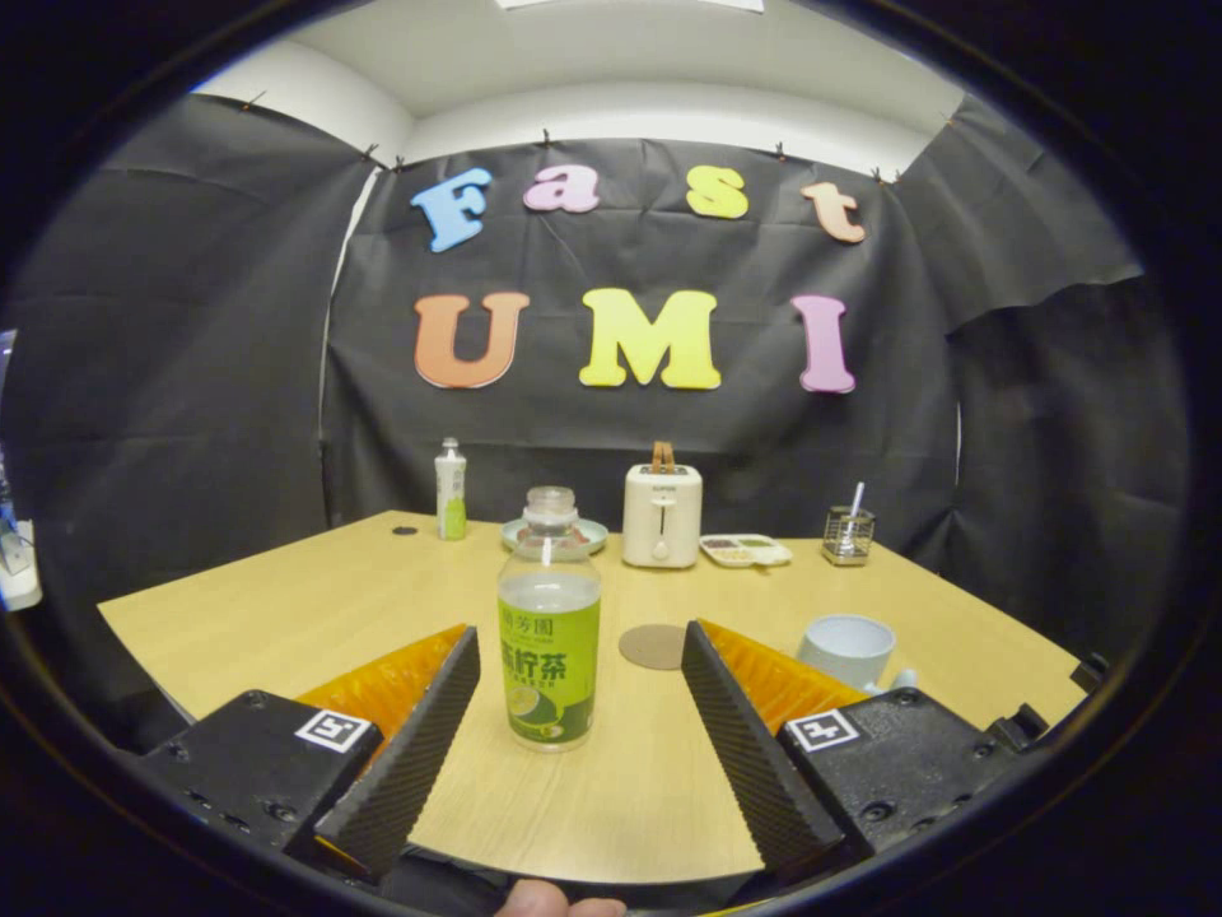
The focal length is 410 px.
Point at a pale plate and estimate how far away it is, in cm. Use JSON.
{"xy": [592, 534], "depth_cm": 79.1}
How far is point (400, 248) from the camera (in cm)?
99.6
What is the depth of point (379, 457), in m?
1.015
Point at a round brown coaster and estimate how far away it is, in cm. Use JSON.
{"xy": [653, 645], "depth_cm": 37.3}
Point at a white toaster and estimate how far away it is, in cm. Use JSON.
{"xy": [661, 513], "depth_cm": 64.2}
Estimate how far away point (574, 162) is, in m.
0.960
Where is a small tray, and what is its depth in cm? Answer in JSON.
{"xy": [744, 549], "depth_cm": 70.4}
